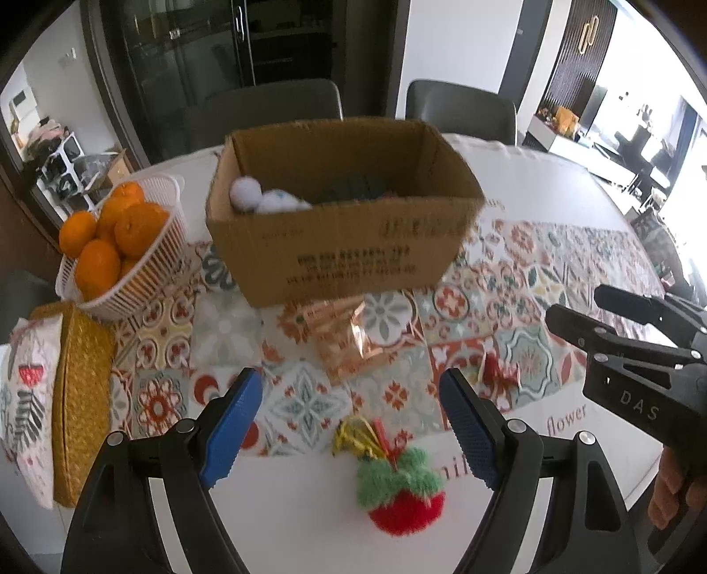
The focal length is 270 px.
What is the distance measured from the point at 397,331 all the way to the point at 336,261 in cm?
11.2

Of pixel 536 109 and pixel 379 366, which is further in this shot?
pixel 536 109

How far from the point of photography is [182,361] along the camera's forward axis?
273 mm

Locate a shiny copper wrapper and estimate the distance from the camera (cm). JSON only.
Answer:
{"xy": [349, 340], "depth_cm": 26.3}

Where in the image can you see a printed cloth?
(27, 398)

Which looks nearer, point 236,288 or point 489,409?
point 489,409

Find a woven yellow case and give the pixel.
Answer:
(80, 398)

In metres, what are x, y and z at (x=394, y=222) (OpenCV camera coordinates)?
(0.035, -0.061, 0.206)

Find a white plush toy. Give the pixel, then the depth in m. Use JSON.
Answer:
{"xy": [261, 199], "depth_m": 0.259}

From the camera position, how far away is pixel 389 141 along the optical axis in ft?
0.915

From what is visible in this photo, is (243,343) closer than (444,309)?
Yes

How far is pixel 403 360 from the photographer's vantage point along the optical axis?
0.938 feet

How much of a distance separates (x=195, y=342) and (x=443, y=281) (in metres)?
0.318

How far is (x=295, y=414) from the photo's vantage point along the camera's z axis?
0.838 ft

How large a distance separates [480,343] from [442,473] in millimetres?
158

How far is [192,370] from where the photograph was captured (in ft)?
0.882

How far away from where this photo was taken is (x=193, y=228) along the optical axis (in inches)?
14.47

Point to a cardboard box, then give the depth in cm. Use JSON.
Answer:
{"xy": [354, 247], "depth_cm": 23.1}

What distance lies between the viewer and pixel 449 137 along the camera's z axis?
1.710 feet

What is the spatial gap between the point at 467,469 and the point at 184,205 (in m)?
0.569

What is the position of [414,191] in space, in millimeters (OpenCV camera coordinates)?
(87, -149, 344)

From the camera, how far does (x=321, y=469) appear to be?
23.0 centimetres
